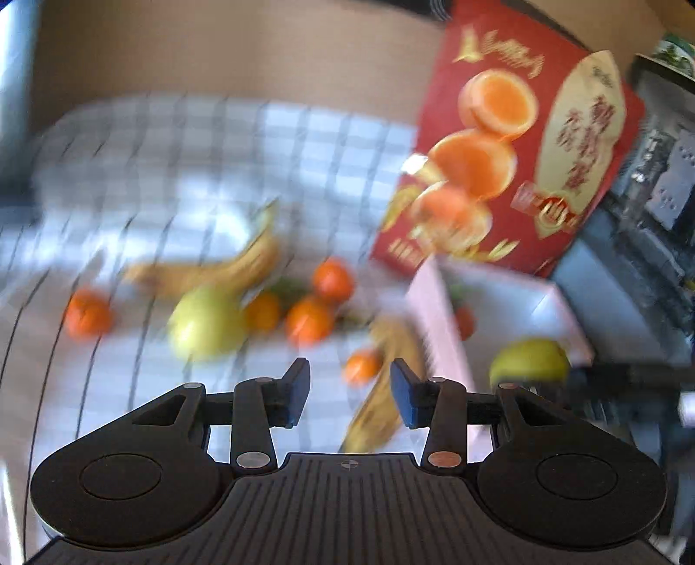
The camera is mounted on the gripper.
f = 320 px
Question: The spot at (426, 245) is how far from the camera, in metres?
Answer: About 0.360 m.

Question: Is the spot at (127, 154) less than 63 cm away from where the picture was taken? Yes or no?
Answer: yes

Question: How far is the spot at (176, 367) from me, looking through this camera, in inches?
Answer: Estimated at 9.7 in.

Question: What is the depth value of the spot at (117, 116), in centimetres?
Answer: I'd estimate 25.9 cm.

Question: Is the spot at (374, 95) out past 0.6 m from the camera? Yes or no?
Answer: no

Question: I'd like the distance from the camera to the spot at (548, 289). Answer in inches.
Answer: It's about 14.3 in away.

